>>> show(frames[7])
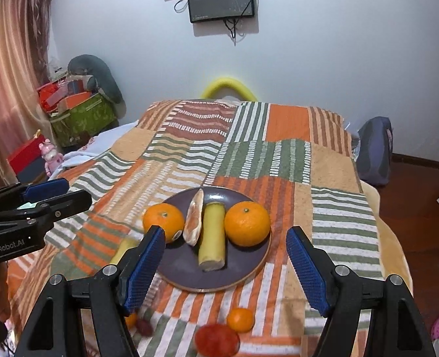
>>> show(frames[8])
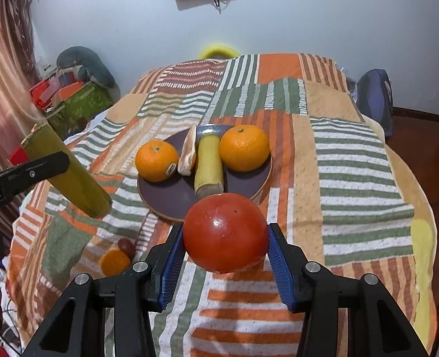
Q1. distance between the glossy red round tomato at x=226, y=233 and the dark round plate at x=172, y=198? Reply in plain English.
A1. From the glossy red round tomato at x=226, y=233 to the dark round plate at x=172, y=198 it is 7.2 inches.

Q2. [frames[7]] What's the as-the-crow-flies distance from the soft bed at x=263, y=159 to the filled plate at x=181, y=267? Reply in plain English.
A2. Taking depth into account, the soft bed at x=263, y=159 and the filled plate at x=181, y=267 are 11.3 inches apart.

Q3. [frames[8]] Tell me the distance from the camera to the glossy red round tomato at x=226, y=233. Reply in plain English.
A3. Seen from the camera, the glossy red round tomato at x=226, y=233 lies at a depth of 3.8 inches.

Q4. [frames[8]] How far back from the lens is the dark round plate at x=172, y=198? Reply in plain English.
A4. Judging by eye, the dark round plate at x=172, y=198 is 10.5 inches from the camera.

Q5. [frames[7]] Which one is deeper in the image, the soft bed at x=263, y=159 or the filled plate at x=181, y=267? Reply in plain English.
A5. Of the filled plate at x=181, y=267 and the soft bed at x=263, y=159, the one farther from the camera is the soft bed.

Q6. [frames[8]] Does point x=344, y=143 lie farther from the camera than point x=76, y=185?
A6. Yes.

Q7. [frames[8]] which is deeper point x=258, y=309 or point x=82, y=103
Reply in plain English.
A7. Comparing point x=82, y=103 and point x=258, y=309, the more distant object is point x=82, y=103.

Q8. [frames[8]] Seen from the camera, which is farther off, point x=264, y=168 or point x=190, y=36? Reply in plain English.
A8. Of the pair point x=264, y=168 and point x=190, y=36, the one farther out is point x=190, y=36.

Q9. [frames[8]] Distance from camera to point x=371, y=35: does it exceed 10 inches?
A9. Yes.

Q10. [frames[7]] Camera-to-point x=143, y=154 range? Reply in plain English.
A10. From where the picture was taken, point x=143, y=154 is about 19.9 inches away.

